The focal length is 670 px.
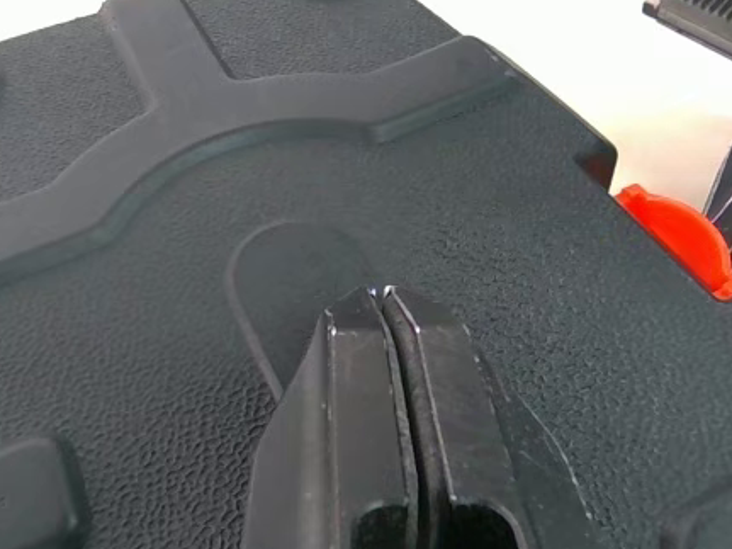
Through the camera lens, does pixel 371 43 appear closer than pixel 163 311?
No

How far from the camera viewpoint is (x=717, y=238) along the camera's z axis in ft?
0.433

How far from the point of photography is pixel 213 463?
100 mm

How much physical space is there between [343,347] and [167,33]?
0.373 feet

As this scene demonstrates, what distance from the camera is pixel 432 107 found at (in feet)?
0.459

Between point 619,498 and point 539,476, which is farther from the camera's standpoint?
point 619,498

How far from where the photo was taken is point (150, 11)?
16.1 cm

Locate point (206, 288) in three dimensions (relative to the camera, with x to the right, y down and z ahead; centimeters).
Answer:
(-2.8, 0.2, 11.7)

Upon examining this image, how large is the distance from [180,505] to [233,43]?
10.9 cm

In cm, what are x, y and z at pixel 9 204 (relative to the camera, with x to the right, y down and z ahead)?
(-6.8, -1.3, 12.4)

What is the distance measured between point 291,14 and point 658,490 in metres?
0.133

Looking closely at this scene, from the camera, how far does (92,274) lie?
0.390 feet

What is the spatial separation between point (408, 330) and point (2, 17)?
0.833 feet

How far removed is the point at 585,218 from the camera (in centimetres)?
12.9

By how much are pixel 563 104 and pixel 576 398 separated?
0.070 meters

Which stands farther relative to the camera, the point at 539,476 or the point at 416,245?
the point at 416,245

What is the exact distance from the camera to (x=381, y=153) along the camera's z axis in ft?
0.446

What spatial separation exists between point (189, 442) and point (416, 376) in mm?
46

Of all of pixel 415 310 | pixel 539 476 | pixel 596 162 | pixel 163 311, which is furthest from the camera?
pixel 596 162

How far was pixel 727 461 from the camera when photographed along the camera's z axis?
10.2 cm

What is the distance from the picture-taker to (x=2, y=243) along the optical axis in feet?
0.385

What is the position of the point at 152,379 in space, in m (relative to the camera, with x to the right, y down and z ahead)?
(-0.035, 0.017, 0.107)

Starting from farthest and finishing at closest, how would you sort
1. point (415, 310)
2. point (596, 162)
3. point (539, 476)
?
point (596, 162)
point (415, 310)
point (539, 476)
